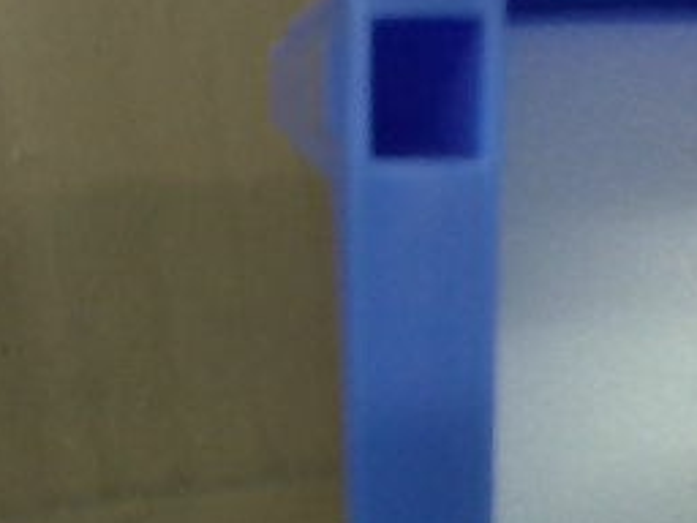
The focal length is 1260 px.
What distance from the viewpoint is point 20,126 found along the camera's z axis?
0.31 metres

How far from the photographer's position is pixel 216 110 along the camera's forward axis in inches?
12.19

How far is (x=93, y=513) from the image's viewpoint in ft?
1.06

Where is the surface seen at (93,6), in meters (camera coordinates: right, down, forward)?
(-0.061, -0.060, 0.307)

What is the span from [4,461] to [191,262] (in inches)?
2.80

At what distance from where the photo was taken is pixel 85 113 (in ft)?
1.02

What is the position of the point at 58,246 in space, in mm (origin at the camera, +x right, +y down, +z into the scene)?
(-72, -4, 313)

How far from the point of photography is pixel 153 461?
12.69 inches

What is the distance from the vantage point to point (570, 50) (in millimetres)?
241

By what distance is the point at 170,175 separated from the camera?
0.31 m

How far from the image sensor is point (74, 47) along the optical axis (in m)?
0.31

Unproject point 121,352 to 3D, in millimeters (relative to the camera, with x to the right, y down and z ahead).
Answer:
(-58, 23, 318)

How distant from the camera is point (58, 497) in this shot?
0.32m
